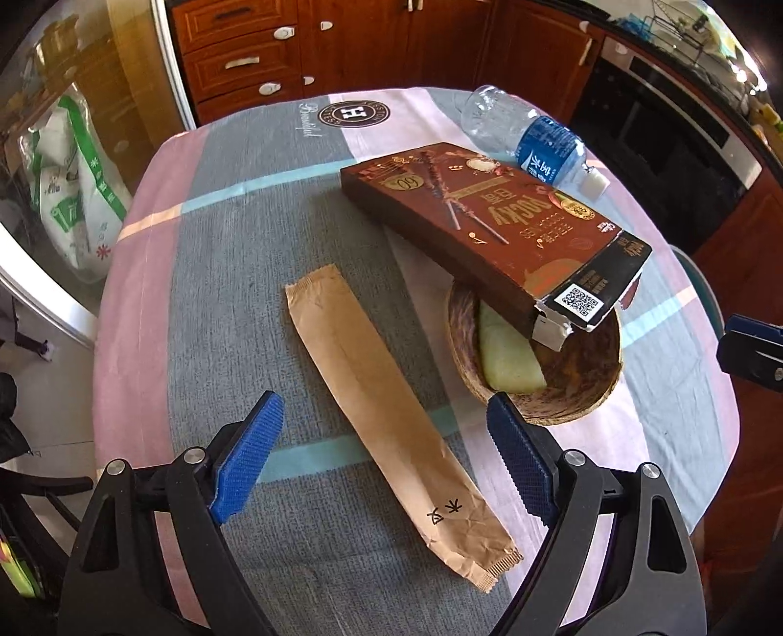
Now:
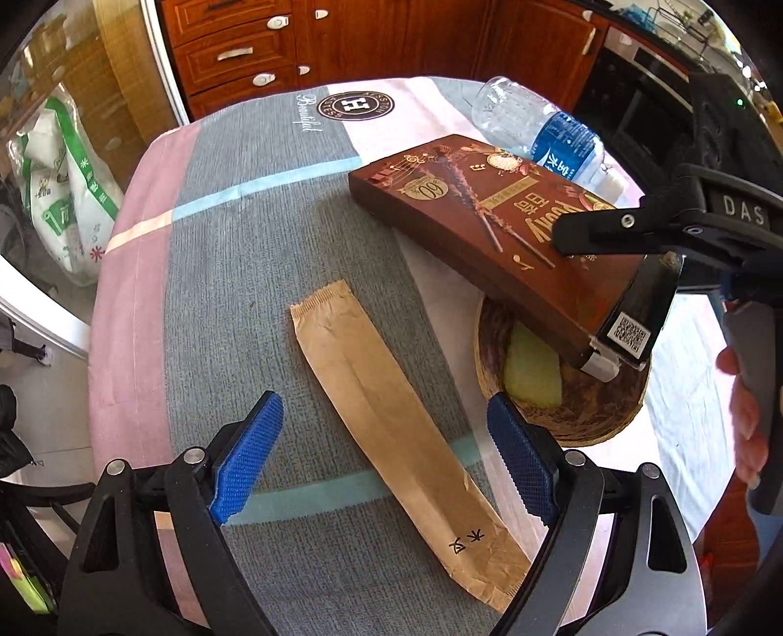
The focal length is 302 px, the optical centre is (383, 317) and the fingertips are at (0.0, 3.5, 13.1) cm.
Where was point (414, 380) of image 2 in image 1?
[395, 353]
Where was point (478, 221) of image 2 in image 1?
[444, 207]
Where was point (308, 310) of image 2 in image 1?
[300, 289]
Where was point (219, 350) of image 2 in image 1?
[219, 324]
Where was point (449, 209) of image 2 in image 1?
[420, 197]
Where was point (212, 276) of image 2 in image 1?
[216, 261]
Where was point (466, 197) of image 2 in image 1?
[437, 189]
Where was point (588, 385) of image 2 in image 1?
[564, 361]
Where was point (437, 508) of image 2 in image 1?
[416, 476]
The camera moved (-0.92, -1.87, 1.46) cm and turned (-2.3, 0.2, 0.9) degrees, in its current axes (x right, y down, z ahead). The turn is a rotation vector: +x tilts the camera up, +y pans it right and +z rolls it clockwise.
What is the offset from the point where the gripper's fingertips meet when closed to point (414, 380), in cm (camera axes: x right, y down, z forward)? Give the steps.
Same point in image 1: (395, 353)
Lens distortion: small
Corrected for the turn = (395, 353) rotated by (2.3, -0.2, -0.9) degrees = (394, 341)
Disparity in y = 341 - 380 = -39 px
Pixels from centre = 341 - 317 = 24 px
Depth = (focal length × move down - pixels from centre × move ahead) / disparity = (302 × (-1.87) - 24 × 1.46) / (-39) = (-564.74 - 35.04) / (-39) = -599.78 / (-39) = 15.4 cm
Right of the camera = (x - centre x) × depth / focal length = (414 - 383) × 15.4 / 302 = 1.6 cm
Down from the camera = (y - centre y) × depth / focal length = (380 - 317) × 15.4 / 302 = 3.2 cm
Offset = (right, down, depth) - fingertips = (1.6, 3.2, 15.4) - (0.0, 3.5, 13.1) = (1.6, -0.3, 2.3) cm
Would the fingertips close on that exact spot? no
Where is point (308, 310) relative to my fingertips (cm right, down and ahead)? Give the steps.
Same point in image 1: (300, 289)
Lens distortion: small
Corrected for the turn = (300, 289) rotated by (2.3, -0.2, -0.9) degrees = (298, 278)
Disparity in y = 278 - 310 = -32 px
Pixels from centre = 278 - 317 = -39 px
Depth = (focal length × move down - pixels from centre × move ahead) / disparity = (302 × (-1.87) - (-39) × 1.46) / (-32) = (-564.74 - (-56.94)) / (-32) = -507.8 / (-32) = 15.9 cm
Right of the camera ≈ -4.1 cm
Down from the camera ≈ -0.4 cm
Offset = (right, down, depth) - fingertips = (-4.1, -0.4, 15.9) - (0.0, 3.5, 13.1) = (-4.1, -3.9, 2.8) cm
Would the fingertips close on that exact spot? no
